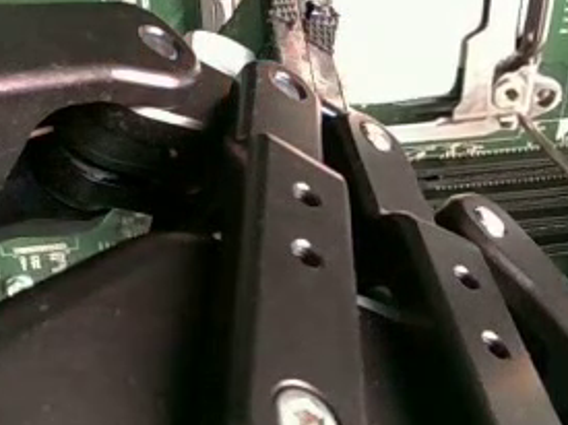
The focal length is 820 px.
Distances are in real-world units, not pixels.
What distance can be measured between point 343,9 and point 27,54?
0.342ft

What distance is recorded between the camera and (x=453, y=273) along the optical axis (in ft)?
0.341

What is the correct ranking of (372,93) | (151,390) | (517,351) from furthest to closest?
(372,93)
(517,351)
(151,390)

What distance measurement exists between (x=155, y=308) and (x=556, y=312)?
0.202 feet

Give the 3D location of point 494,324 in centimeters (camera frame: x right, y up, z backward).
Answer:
(2.5, -1.3, -9.9)

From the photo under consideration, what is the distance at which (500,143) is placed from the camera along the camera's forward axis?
0.226m

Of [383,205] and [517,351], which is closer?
[517,351]

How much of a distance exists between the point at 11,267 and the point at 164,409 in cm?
17.3

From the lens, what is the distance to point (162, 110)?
11.7 centimetres

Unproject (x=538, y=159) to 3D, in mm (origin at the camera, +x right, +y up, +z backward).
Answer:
(69, 14, -231)

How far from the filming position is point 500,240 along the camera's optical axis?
127 millimetres

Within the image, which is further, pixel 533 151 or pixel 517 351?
pixel 533 151

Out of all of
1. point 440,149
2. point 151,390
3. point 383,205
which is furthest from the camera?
point 440,149

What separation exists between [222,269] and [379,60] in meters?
0.120

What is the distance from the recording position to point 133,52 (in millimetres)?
113

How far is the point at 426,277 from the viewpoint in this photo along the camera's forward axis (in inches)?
3.99

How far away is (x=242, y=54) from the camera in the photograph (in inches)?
5.73

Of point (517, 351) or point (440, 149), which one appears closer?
point (517, 351)

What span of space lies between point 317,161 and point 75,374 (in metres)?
0.056

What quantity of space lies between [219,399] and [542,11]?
0.518 feet

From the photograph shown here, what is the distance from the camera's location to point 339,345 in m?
0.080

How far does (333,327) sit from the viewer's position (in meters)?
0.082

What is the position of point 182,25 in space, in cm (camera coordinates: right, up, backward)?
(-2.4, 4.4, -19.3)
